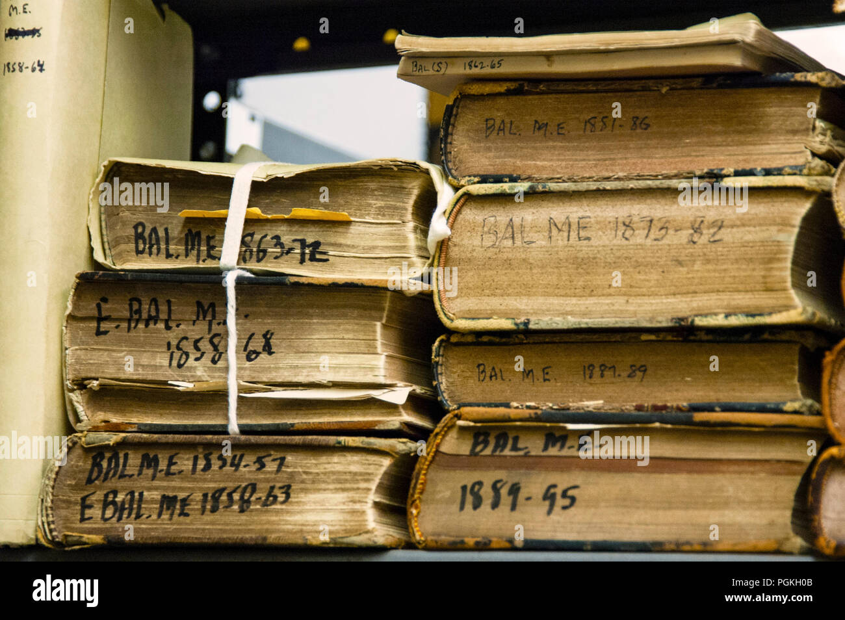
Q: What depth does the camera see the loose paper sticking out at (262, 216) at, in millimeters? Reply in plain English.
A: Seen from the camera, the loose paper sticking out at (262, 216) lies at a depth of 683 mm.
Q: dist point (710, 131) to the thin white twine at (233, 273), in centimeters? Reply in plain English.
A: From point (710, 131) to the thin white twine at (233, 273) it is 25.0 cm.
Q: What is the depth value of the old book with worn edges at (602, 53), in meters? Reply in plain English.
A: Measured from the camera, the old book with worn edges at (602, 53) is 0.648 m away.
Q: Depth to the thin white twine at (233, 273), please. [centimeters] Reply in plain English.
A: In camera coordinates, the thin white twine at (233, 273) has a depth of 67.4 cm.
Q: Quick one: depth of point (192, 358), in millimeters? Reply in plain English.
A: The depth of point (192, 358) is 680 mm.
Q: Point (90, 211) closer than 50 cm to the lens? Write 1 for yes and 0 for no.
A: 0
